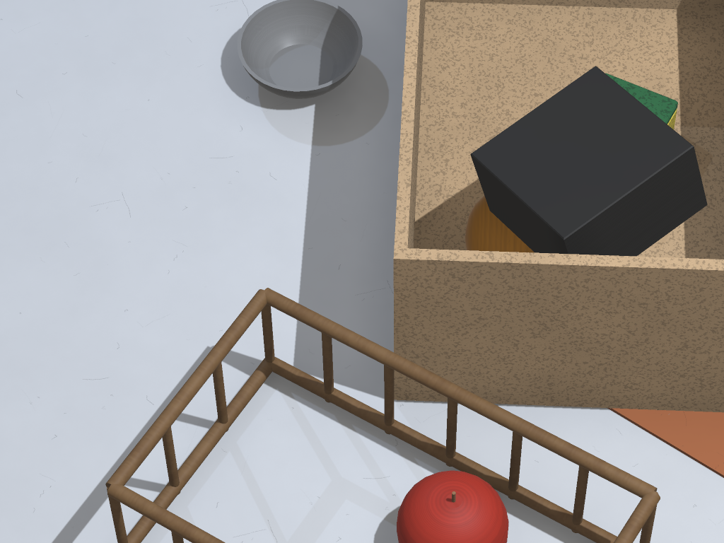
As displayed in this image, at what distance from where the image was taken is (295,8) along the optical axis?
1798 millimetres

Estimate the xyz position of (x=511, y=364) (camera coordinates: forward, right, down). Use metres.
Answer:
(1.571, 0.102, 0.063)

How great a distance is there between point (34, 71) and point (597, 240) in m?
0.512

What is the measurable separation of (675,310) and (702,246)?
0.189m

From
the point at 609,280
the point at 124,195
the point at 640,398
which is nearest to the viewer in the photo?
the point at 609,280

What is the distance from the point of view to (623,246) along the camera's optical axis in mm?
1545

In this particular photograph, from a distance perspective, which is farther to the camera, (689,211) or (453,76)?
(453,76)

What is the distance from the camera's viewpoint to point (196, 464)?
1580 millimetres

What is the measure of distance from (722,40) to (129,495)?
63.3 centimetres

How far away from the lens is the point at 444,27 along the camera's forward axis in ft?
5.941

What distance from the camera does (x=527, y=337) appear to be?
60.74 inches

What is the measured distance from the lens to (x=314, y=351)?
5.392 feet

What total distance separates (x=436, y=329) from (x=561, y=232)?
0.108 meters

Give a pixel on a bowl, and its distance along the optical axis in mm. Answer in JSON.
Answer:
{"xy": [300, 47], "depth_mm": 1804}

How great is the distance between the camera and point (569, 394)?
159.8 cm

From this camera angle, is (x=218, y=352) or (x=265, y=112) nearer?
(x=218, y=352)

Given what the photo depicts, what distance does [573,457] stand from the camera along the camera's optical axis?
1481 millimetres

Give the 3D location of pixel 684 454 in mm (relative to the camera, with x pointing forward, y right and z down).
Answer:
(1591, 222, 126)
